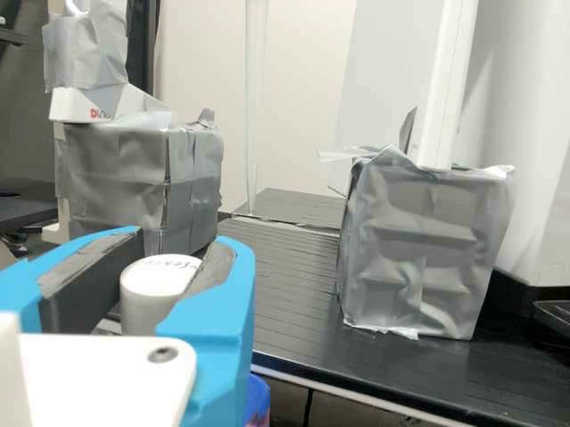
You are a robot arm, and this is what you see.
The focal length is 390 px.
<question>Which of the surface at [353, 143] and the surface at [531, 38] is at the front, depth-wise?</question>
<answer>surface at [531, 38]</answer>
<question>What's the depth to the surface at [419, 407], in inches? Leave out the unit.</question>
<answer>8.2</answer>
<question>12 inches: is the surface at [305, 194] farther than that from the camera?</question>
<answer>yep</answer>
